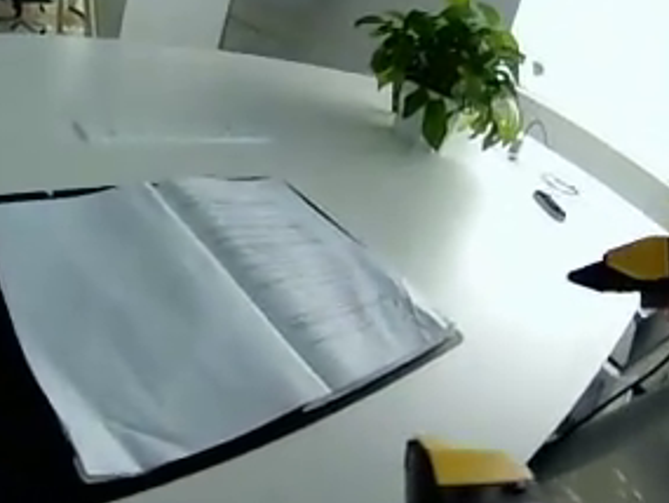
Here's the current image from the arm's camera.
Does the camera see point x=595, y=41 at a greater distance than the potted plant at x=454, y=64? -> yes
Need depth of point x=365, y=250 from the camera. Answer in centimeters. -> 55
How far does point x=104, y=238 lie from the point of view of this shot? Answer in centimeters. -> 39
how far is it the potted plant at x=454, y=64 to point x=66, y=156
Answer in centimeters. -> 74
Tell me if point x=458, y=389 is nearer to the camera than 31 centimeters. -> no
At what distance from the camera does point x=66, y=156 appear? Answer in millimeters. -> 494
